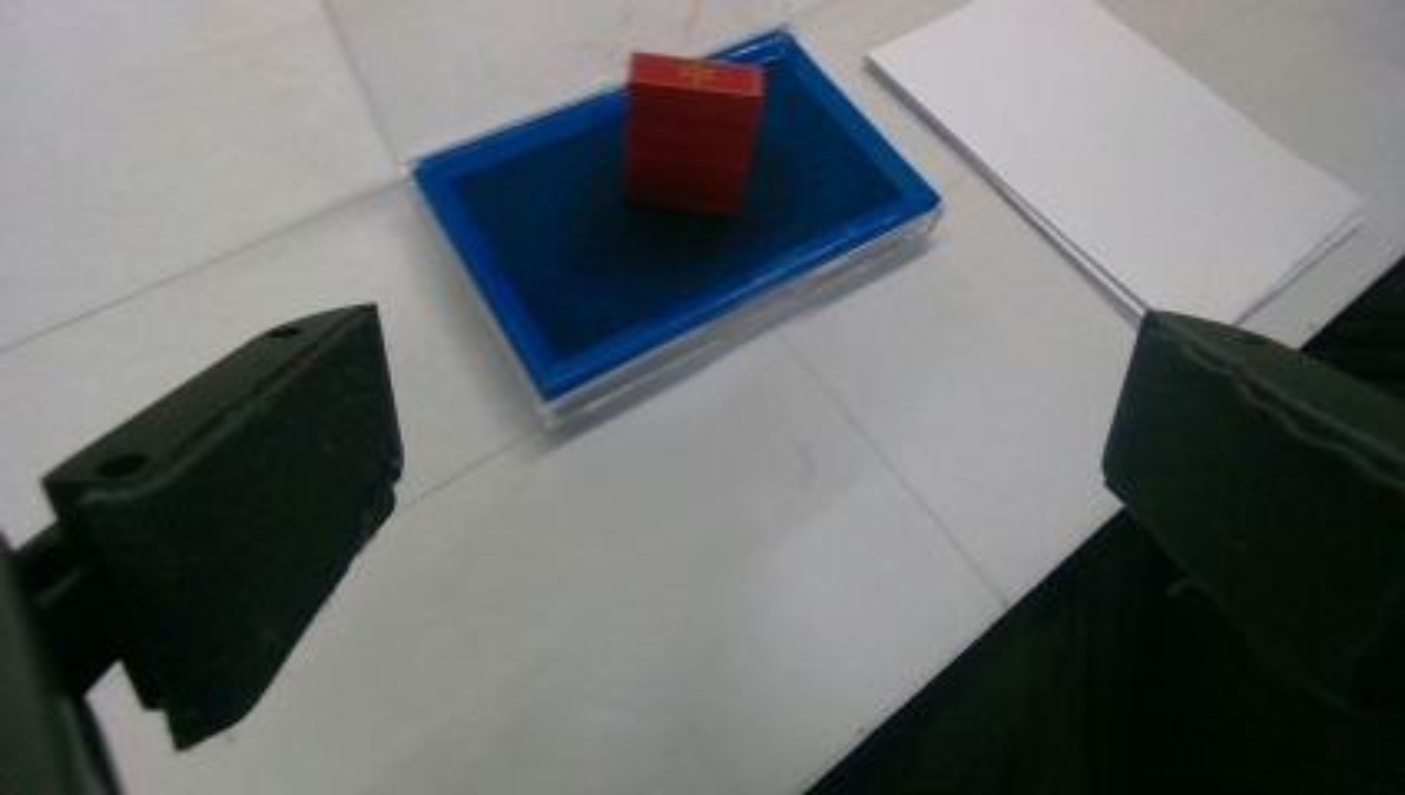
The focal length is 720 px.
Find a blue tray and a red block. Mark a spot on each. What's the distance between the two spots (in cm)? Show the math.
Blue tray: pixel (608, 273), depth ≈ 19.4 cm
Red block: pixel (694, 97), depth ≈ 18.1 cm
Offset across the image ≈ 4.8 cm
Depth offset = 19.4 − 18.1 = 1.3 cm
Distance = √(offset across the image² + depth offset²) = √(4.8² + 1.3²) = 5.0 cm
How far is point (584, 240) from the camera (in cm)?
19.8
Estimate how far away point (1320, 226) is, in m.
0.24
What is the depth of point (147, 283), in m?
0.19
